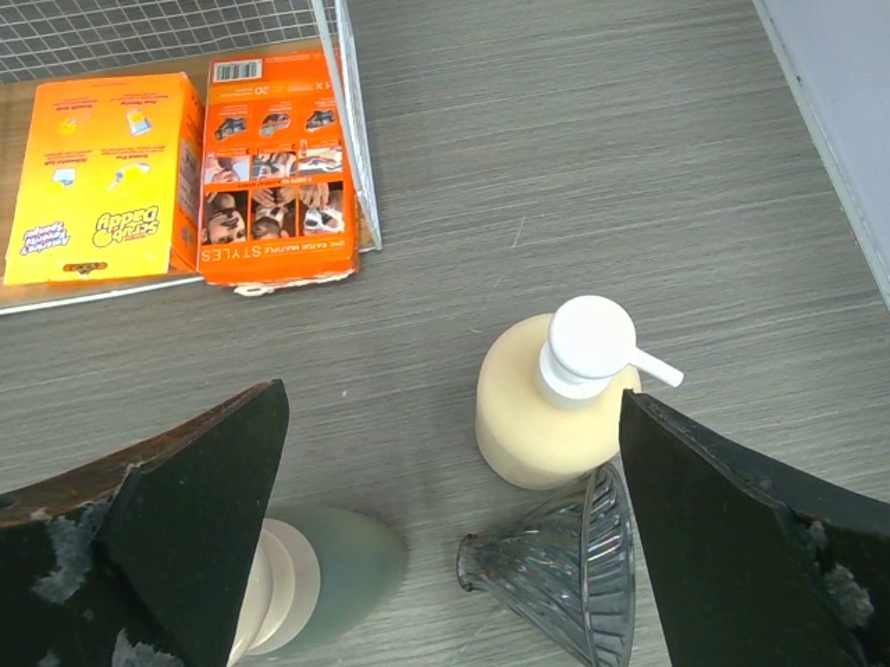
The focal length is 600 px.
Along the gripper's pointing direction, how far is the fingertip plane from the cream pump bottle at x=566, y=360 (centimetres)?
4.1 cm
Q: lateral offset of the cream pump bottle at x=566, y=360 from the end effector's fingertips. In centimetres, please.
Right by 3.9 cm
